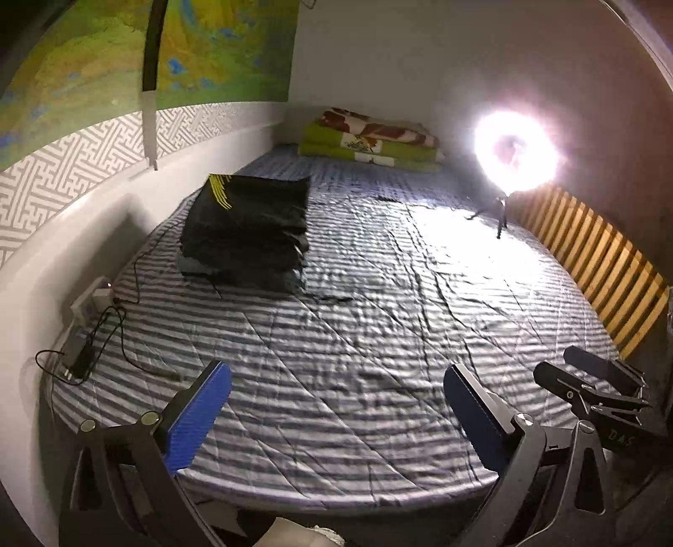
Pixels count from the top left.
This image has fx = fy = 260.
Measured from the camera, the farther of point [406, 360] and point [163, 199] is point [163, 199].
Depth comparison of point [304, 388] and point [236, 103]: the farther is point [236, 103].
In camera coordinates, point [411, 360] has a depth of 15.9 inches.
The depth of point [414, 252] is 26.0 inches.
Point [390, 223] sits 30.8 inches from the camera.
